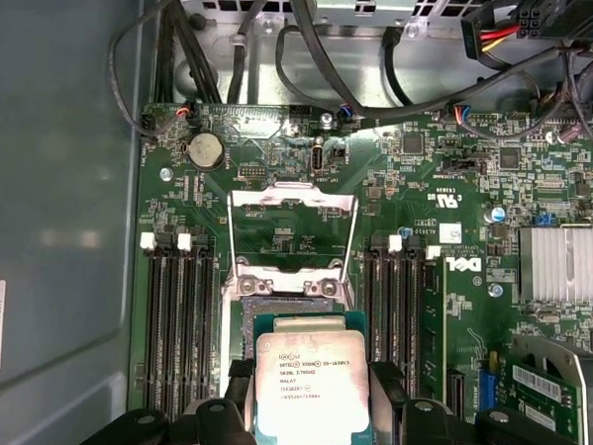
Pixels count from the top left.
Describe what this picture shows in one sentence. A black gripper holds a processor over a green Dell motherboard with memory slots, cables and an opened metal socket frame.
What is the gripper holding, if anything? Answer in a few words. a computer processor
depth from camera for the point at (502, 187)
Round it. 9 inches.
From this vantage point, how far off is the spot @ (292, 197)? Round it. 9 inches.
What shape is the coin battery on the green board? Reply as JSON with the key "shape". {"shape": "round"}
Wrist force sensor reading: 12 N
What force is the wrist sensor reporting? The wrist sensor is reporting 12 N.
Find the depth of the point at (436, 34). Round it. 10 inches.
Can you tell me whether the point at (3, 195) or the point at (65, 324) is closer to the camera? The point at (3, 195).
